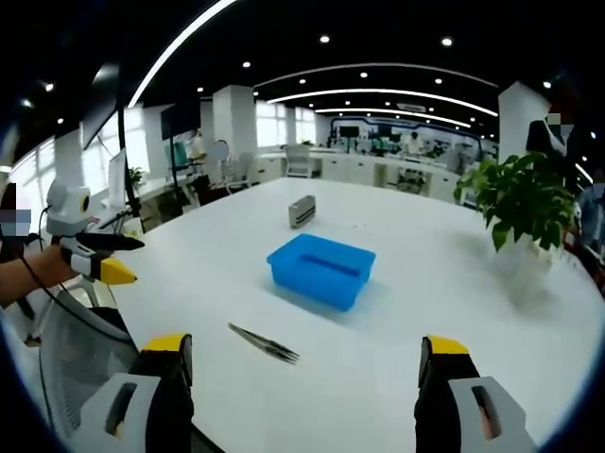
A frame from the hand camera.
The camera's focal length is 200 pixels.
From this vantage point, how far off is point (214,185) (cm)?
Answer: 225.6 cm
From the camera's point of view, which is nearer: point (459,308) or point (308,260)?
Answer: point (459,308)
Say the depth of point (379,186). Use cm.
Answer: 286.0 cm
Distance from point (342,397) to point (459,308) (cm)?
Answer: 26.5 cm
